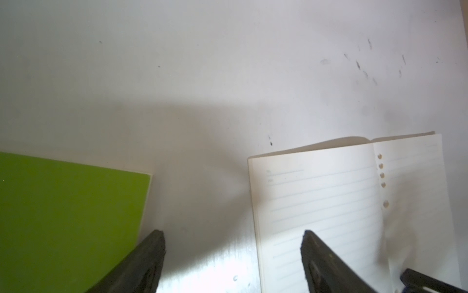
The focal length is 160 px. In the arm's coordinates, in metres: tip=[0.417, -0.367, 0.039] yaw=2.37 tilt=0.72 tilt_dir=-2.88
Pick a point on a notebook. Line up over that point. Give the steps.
Notebook: at (366, 194)
Spot straight below the gripper: (222, 228)
Gap right in the picture ~ 0.150 m
Gap up in the picture ~ 0.013 m
Picture right, in the arm's axes = (cos(yaw), sin(yaw)) = (cos(2.37), sin(2.37)) = (-0.717, 0.697)
Picture up, in the arm's axes = (-sin(yaw), cos(yaw)) = (-0.697, -0.717)
Move = gap right * picture right + gap up * picture up = 0.150 * (-0.717, 0.697) + 0.013 * (-0.697, -0.717) = (-0.117, 0.095) m
Goal = tip + move = (0.417, -0.367) + (-0.117, 0.095) = (0.300, -0.272) m
Length of the move = sqrt((-0.117)**2 + 0.095**2) = 0.151 m
Already lined up (within 0.02 m)? 0.151 >= 0.02, so no
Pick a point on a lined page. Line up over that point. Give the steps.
Lined page: at (316, 190)
Spot straight below the gripper: (222, 228)
Gap right in the picture ~ 0.084 m
Gap up in the picture ~ 0.020 m
Picture right, in the arm's axes = (cos(yaw), sin(yaw)) = (cos(2.37), sin(2.37)) = (-0.717, 0.697)
Picture up, in the arm's axes = (-sin(yaw), cos(yaw)) = (-0.697, -0.717)
Move = gap right * picture right + gap up * picture up = 0.084 * (-0.717, 0.697) + 0.020 * (-0.697, -0.717) = (-0.074, 0.044) m
Goal = tip + move = (0.417, -0.367) + (-0.074, 0.044) = (0.343, -0.323) m
Length of the move = sqrt((-0.074)**2 + 0.044**2) = 0.086 m
Already lined up (within 0.02 m)? 0.086 >= 0.02, so no
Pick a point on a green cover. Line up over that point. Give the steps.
Green cover: at (72, 208)
Spot straight below the gripper: (222, 228)
Gap right in the picture ~ -0.082 m
Gap up in the picture ~ 0.020 m
Picture right, in the arm's axes = (cos(yaw), sin(yaw)) = (cos(2.37), sin(2.37)) = (-0.717, 0.697)
Picture up, in the arm's axes = (-sin(yaw), cos(yaw)) = (-0.697, -0.717)
Move = gap right * picture right + gap up * picture up = -0.082 * (-0.717, 0.697) + 0.020 * (-0.697, -0.717) = (0.045, -0.071) m
Goal = tip + move = (0.417, -0.367) + (0.045, -0.071) = (0.462, -0.438) m
Length of the move = sqrt(0.045**2 + (-0.071)**2) = 0.084 m
Already lined up (within 0.02 m)? 0.084 >= 0.02, so no
